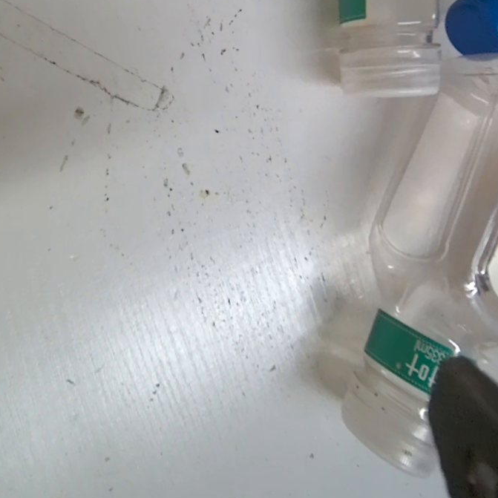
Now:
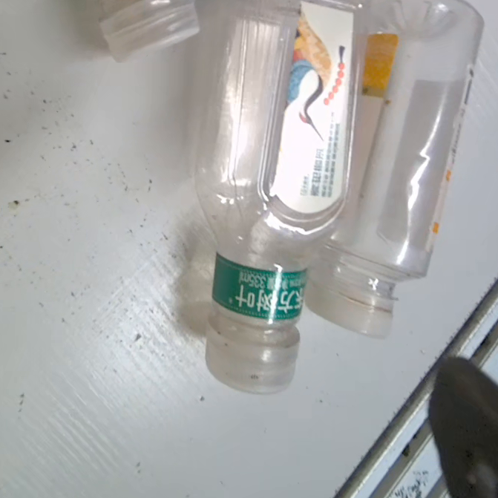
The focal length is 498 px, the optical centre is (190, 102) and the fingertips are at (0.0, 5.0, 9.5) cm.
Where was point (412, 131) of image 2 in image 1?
out of view
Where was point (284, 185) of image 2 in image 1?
out of view
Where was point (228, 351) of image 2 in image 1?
[382, 416]
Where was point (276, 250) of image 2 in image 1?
[464, 331]
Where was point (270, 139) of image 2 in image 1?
[497, 218]
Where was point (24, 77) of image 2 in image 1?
[247, 78]
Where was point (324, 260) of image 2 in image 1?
out of view
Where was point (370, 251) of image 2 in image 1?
out of view
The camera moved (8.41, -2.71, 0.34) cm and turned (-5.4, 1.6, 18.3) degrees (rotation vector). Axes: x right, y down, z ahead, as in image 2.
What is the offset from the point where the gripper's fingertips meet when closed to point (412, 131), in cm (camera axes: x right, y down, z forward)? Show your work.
Same point in image 1: out of view, so can't triangulate
Depth ≈ 21.6 cm
Right of the camera = (x - centre x) * depth / focal length = (412 - 190) * 21.6 / 498 = 9.6 cm
Down from the camera = (y - centre y) * depth / focal length = (131 - 102) * 21.6 / 498 = 1.3 cm
Offset = (right, down, depth) - fingertips = (9.6, 1.3, 21.6) - (0.0, 5.0, 9.5) = (9.6, -3.7, 12.1) cm
Would the fingertips close on that exact spot? no
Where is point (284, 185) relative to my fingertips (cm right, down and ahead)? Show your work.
Same point in image 1: out of view, so can't triangulate
Depth ≈ 19.1 cm
Right of the camera ≈ 3.6 cm
Down from the camera ≈ 3.0 cm
Offset = (right, down, depth) - fingertips = (3.6, 3.0, 19.1) - (0.0, 5.0, 9.5) = (3.6, -2.0, 9.6) cm
Would the fingertips close on that exact spot? no
